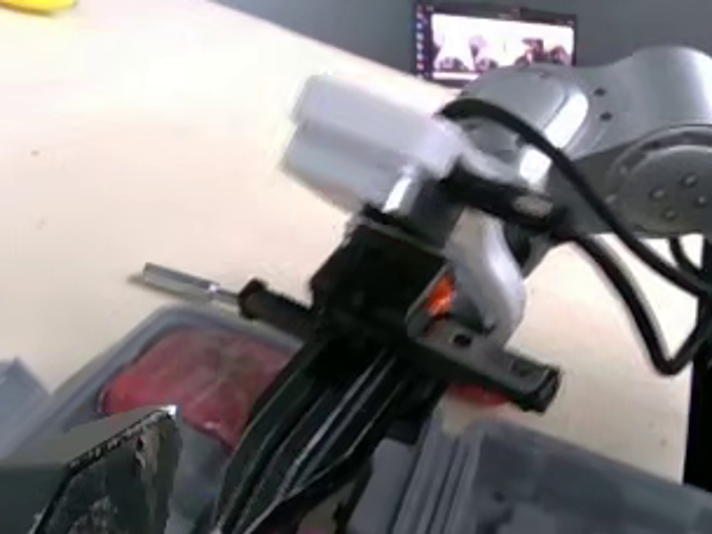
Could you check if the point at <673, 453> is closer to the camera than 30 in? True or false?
true
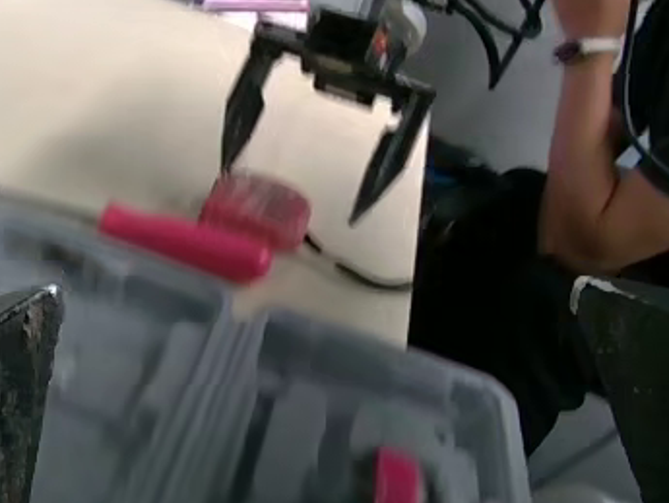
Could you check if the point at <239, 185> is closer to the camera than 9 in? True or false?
false
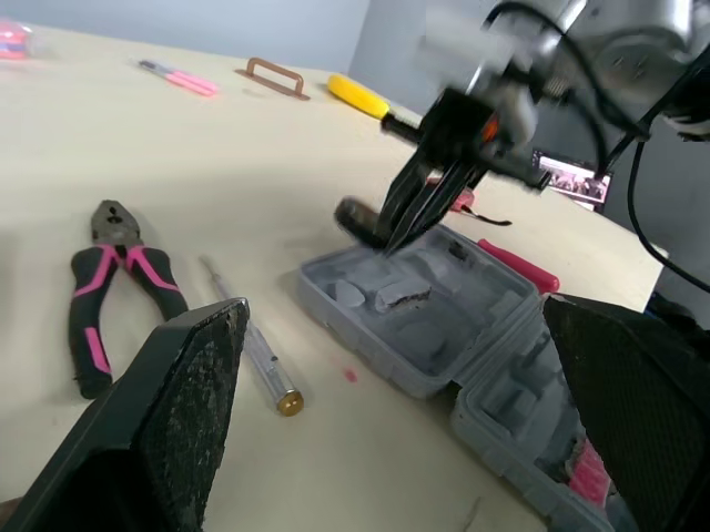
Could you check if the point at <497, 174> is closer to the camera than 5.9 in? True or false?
false
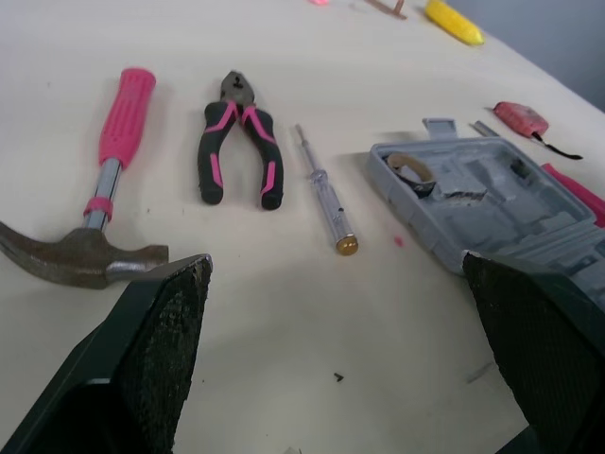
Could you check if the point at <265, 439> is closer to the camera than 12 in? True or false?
true
